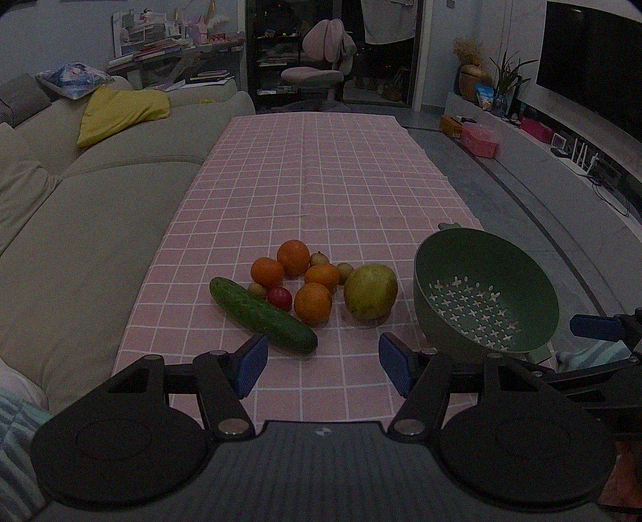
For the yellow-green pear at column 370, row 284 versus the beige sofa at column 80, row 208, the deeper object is the beige sofa.
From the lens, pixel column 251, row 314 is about 322 mm away.
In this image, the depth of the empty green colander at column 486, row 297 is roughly 386 mm.
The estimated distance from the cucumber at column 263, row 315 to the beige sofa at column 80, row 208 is 598 mm.
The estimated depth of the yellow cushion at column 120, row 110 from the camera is 920 mm.
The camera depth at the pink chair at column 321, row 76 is 1863 mm.
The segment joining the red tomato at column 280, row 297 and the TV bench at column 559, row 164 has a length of 1741 mm.
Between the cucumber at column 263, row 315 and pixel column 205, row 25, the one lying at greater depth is pixel column 205, row 25.
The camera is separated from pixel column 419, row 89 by 2495 mm.
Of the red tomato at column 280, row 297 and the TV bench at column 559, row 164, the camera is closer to the red tomato.
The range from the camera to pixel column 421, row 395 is 73 mm.
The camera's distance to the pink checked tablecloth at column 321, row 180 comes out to 610 mm.
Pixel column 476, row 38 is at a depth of 1902 mm.
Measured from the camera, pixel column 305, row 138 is 795 mm away.
